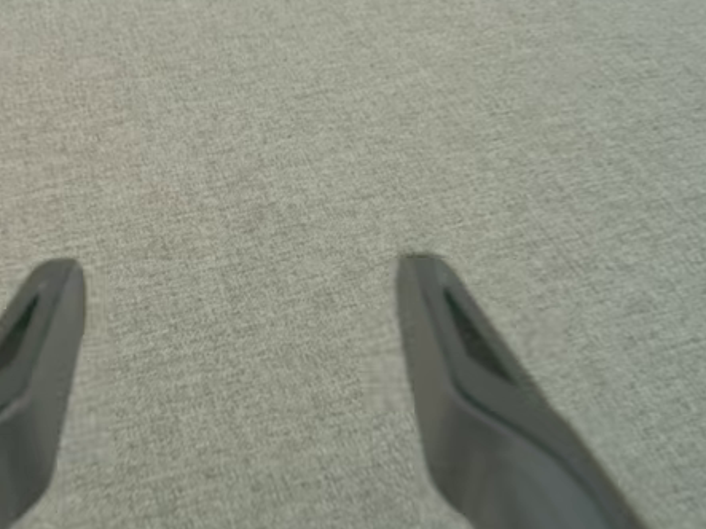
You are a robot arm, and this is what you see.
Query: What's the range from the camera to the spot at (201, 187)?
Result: 22.2 cm.
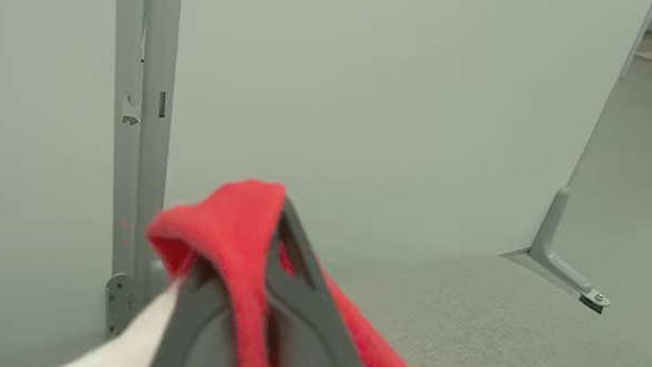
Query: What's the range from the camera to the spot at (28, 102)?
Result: 53.5 cm.
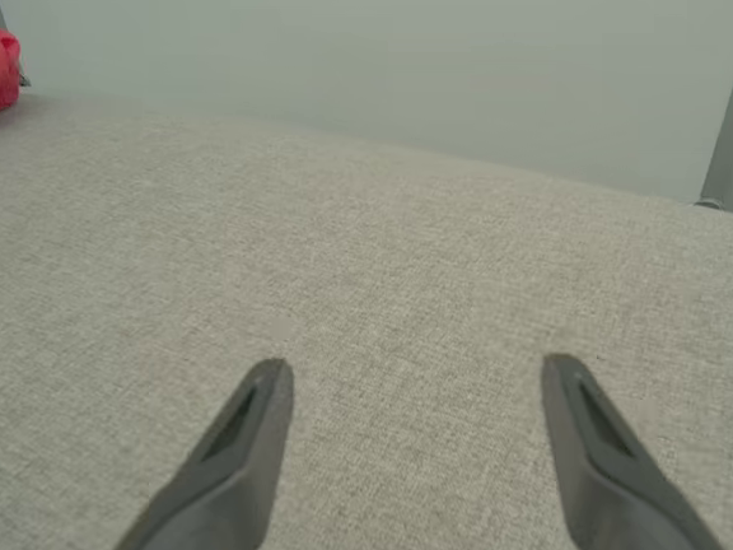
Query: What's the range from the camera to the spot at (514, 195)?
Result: 31.9 cm.
